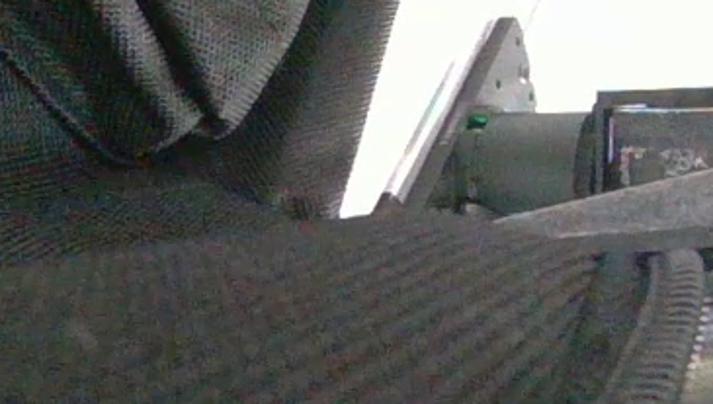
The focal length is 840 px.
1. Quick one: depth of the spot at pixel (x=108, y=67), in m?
0.140 metres, roughly.
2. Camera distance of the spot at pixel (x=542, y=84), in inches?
The depth is 22.9 inches.
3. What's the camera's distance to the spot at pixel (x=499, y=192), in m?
That's 0.422 metres.
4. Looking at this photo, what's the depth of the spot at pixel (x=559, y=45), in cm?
Approximately 61.4 centimetres.
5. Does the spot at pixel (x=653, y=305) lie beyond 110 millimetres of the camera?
No.
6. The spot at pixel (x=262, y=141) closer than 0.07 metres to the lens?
No.
